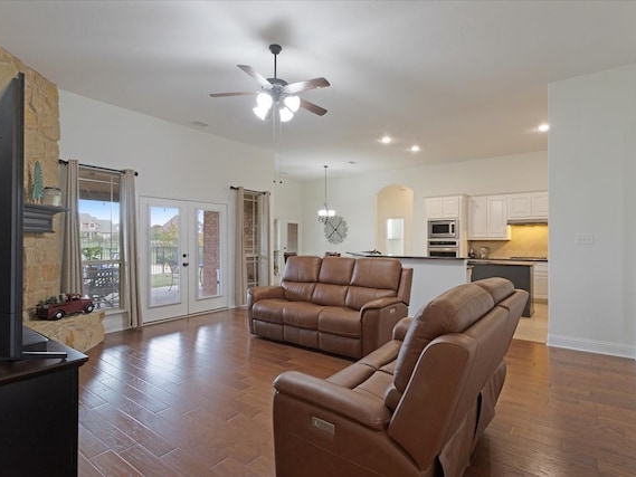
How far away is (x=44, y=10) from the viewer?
300 centimetres

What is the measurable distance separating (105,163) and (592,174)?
6.11m

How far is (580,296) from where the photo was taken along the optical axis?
12.7ft

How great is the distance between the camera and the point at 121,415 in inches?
103

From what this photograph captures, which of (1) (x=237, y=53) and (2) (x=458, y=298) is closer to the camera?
(2) (x=458, y=298)

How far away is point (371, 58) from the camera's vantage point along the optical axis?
3593mm

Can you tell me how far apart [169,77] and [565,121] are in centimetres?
464

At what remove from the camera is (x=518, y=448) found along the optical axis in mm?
2080

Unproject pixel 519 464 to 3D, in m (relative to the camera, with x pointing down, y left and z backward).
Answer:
(1.27, -1.14, -1.94)

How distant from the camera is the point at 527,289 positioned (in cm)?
577

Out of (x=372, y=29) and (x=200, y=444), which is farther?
(x=372, y=29)

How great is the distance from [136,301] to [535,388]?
493 centimetres

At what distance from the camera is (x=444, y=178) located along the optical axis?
8.20 meters

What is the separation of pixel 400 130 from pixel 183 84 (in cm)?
339

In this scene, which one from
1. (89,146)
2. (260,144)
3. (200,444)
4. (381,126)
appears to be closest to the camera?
(200,444)

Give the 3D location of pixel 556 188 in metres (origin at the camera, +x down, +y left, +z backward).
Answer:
(-0.60, -2.82, -4.04)

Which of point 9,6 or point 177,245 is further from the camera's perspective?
point 177,245

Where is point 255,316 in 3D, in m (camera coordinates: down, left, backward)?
(1.00, 0.80, -4.54)

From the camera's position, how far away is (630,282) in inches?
141

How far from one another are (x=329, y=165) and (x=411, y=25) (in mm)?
5641

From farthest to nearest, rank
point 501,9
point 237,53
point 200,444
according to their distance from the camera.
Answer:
point 237,53, point 501,9, point 200,444

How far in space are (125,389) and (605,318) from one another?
484 cm

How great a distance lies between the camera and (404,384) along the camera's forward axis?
1.40 meters
